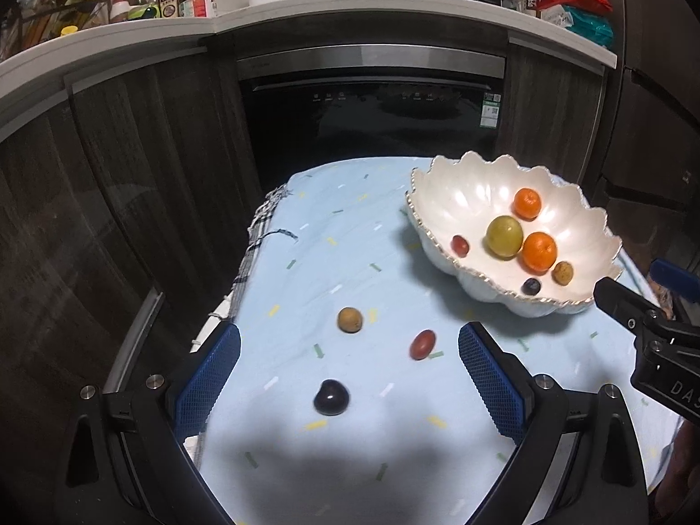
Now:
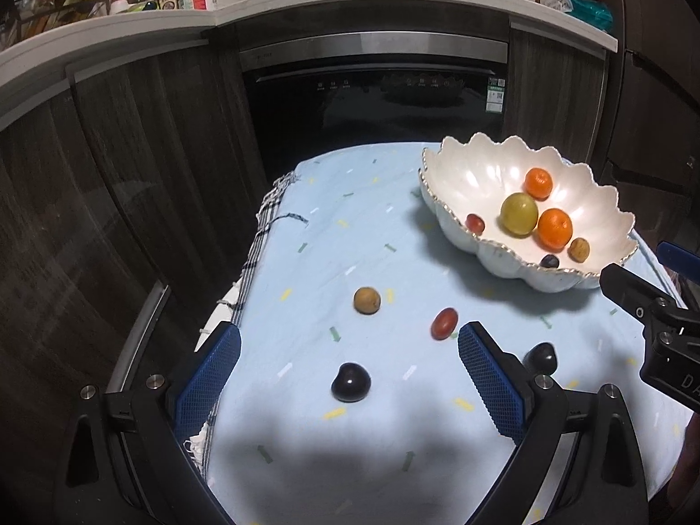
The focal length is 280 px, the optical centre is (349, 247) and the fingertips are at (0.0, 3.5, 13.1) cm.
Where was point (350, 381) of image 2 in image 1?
[330, 397]
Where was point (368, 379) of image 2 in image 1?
[348, 395]
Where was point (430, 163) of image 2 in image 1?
[419, 183]
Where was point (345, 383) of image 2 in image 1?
[326, 398]
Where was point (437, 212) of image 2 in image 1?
[421, 236]
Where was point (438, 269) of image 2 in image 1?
[421, 290]
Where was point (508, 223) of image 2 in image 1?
[493, 245]
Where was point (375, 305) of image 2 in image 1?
[357, 325]
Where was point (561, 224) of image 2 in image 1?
[546, 248]
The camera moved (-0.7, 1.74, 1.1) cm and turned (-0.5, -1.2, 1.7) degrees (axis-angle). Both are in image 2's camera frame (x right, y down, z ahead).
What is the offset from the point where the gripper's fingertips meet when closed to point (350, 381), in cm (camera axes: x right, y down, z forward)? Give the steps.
In image 1: (330, 397)
Lens distortion: too large to triangulate
Depth by eye ~ 17.2 cm
Right of the camera ~ 0.1 cm
Down from the camera ~ 9.0 cm
From the fingertips = (right, down, depth) - fingertips = (0.1, 9.0, 17.2) - (0.0, 3.5, 13.1) = (0.1, 5.5, 4.1) cm
Between the fingers? no
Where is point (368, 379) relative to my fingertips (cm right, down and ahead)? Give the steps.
In image 1: (348, 395)
Lens distortion: too large to triangulate
Depth by eye ~ 17.9 cm
Right of the camera ~ 1.4 cm
Down from the camera ~ 9.2 cm
From the fingertips = (right, down, depth) - fingertips = (1.4, 9.2, 17.9) - (0.0, 3.5, 13.1) = (1.4, 5.7, 4.8) cm
Between the fingers? no
